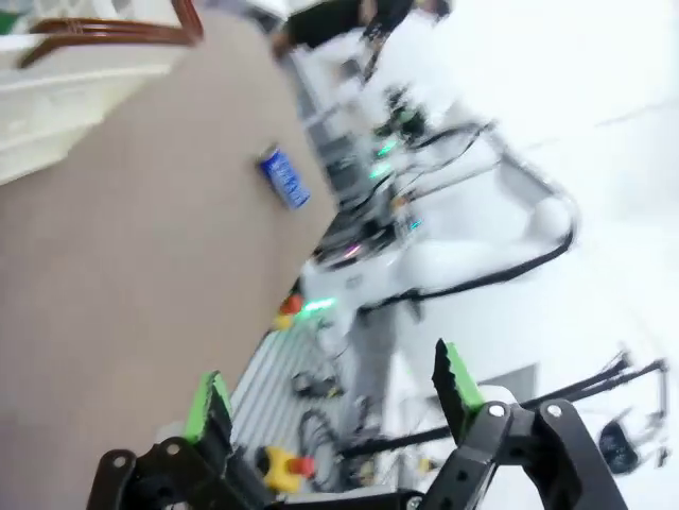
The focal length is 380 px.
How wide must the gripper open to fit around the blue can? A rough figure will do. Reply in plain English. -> Somewhere near 6 centimetres.
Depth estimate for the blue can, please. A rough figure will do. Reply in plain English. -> The depth is 72 centimetres.
